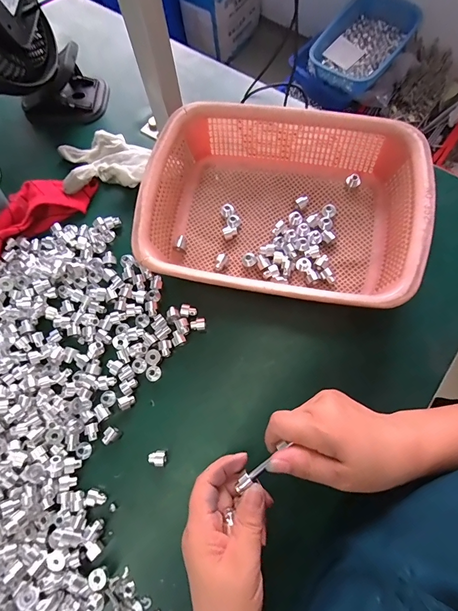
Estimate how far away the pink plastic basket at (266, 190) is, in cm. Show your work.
Opposite edges: (139, 186), (435, 223)
Physical span ≈ 33.4 cm
Span in the image = √((435 − 139)² + (223 − 186)²) = 298 px
Focal length ≈ 350 px
Distance from the camera = focal length × physical span ÷ span in the image = 350 × 33.4 ÷ 298 = 39.2 cm
